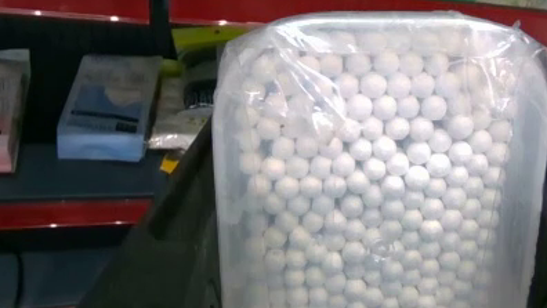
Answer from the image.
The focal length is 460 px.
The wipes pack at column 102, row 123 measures twelve centimetres across.
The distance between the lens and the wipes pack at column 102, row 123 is seventy centimetres.
